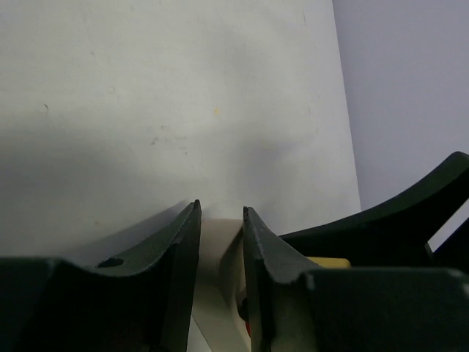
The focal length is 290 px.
1. Is it a move to the right to line the TCP up with the plug located at column 330, row 261?
yes
2. How far is the plug located at column 330, row 261 from where the picture was taken, in inches? No need to be exact. Leave out the unit.
6
